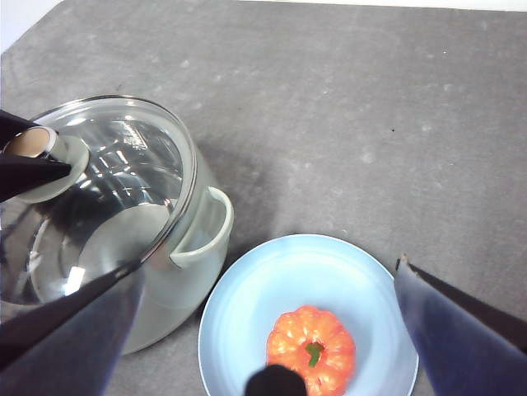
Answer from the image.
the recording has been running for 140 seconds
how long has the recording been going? it's been running for 140 seconds.
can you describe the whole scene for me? a silver pot with a clear lid sits on a dark grey surface, next to a light blue plate holding a small orange pumpkin-shaped object with a green stem. dark gripper parts reach in from the edges, and one gripper is at the knob of the lid.
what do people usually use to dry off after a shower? a towel
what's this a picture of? it's a robot gripper's view of a pot with a glass lid beside a blue plate with a little orange pumpkin on it.
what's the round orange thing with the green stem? a small pumpkin, probably a toy
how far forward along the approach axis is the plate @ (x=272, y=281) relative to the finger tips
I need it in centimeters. 22.0 cm
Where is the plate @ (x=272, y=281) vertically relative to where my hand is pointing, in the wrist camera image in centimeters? 15.4 cm down
